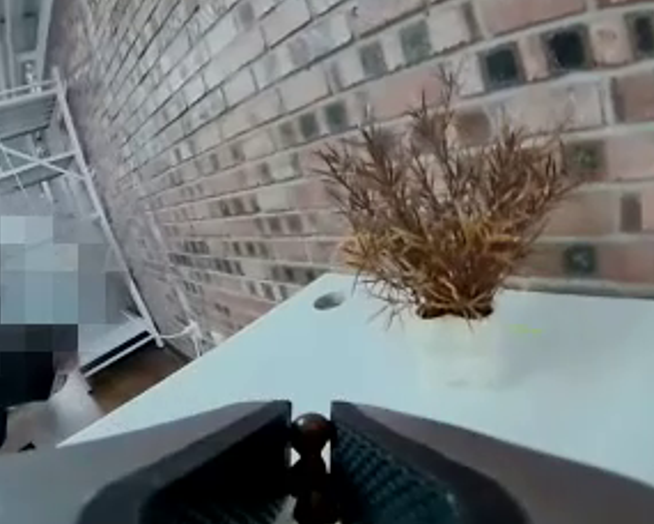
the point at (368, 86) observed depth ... 46 cm
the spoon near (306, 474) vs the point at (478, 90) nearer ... the spoon near (306, 474)
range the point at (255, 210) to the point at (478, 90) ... 55 cm
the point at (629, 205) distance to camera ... 31 cm
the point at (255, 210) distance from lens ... 79 cm
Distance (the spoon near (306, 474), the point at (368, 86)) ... 48 cm
